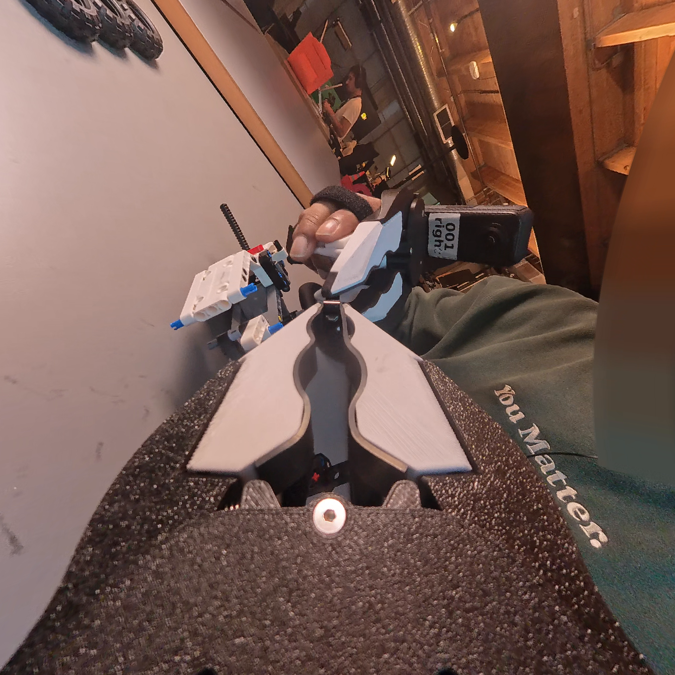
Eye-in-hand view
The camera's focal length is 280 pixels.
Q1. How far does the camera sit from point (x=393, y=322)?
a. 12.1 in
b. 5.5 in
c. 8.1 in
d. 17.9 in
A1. d

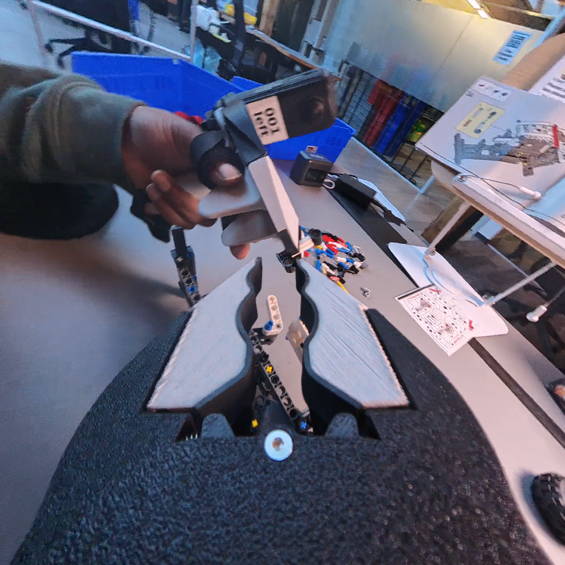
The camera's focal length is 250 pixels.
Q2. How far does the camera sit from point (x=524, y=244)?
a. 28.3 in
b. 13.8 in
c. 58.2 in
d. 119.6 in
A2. d

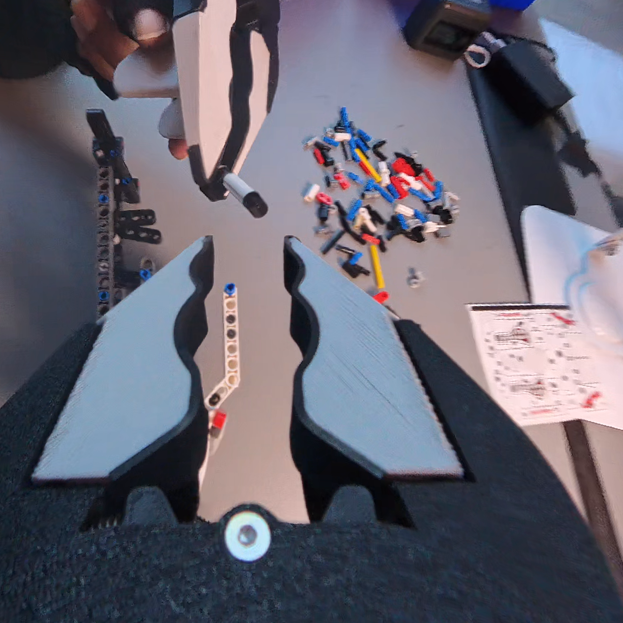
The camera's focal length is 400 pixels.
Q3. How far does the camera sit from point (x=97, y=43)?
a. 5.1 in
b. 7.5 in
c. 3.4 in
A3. b

